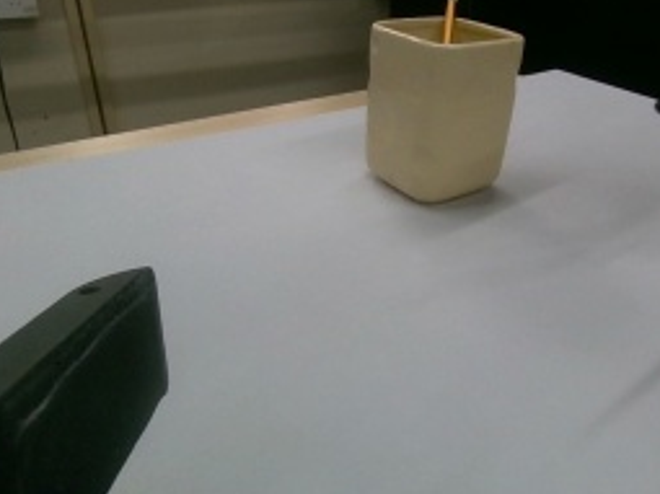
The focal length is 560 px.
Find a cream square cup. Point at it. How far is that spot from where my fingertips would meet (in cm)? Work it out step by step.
Where the fingertips would meet: at (422, 284), depth ~ 11.2 cm
Cream square cup: at (441, 91), depth ~ 34.3 cm
Ahead = object depth - fingertip depth = 34.3 - 11.2 = 23.1 cm
Right of the fingertips ~ 3.4 cm
Down from the fingertips ~ -10.4 cm
Total distance = sqrt(ahead**2 + right**2 + down**2) = sqrt(23.1**2 + 3.4**2 + (-10.4)**2) = 25.6 cm
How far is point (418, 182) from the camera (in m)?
0.38
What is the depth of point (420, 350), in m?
0.27
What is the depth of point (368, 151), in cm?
41.0
